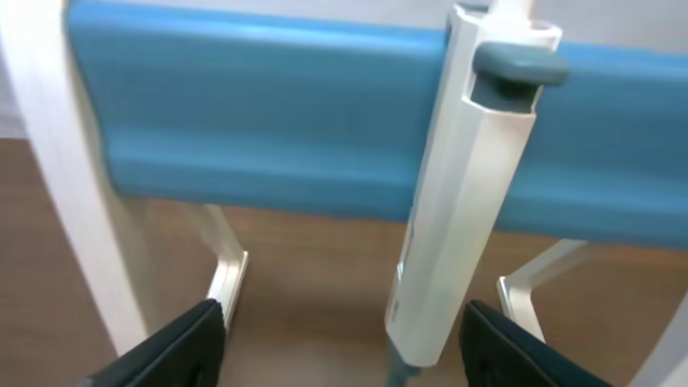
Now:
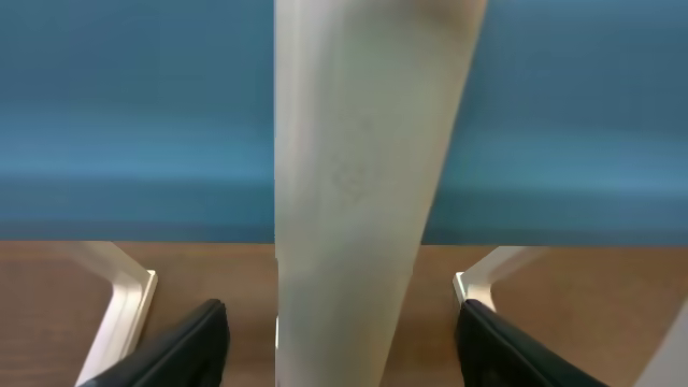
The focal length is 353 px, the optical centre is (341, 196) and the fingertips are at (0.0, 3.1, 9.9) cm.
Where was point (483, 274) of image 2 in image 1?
[524, 279]
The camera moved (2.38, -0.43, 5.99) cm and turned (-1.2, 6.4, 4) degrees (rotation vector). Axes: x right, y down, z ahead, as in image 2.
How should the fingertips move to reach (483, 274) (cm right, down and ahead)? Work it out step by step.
In image 1: (524, 279)
Lens distortion: small
Without the rotation = (524, 279) rotated by (1.2, -6.4, -4) degrees = (481, 256)
Shift in y = 256 - 274 = -18 px
Pixels from centre = 256 - 196 = 60 px
Depth = (focal length × move down - pixels from centre × move ahead) / shift = (353 × (-0.43) - 60 × 5.99) / (-18) = (-151.79 - 359.4) / (-18) = -511.19 / (-18) = 28.4 cm
Right of the camera = (x - centre x) × depth / focal length = (483 - 341) × 28.4 / 353 = 11.4 cm
Down from the camera = (y - centre y) × depth / focal length = (274 - 196) × 28.4 / 353 = 6.3 cm
From the fingertips = (right, down, depth) - fingertips = (11.4, 6.3, 28.4) - (0.0, 3.1, 9.9) = (11.4, 3.2, 18.5) cm
Would the fingertips close on that exact spot? no
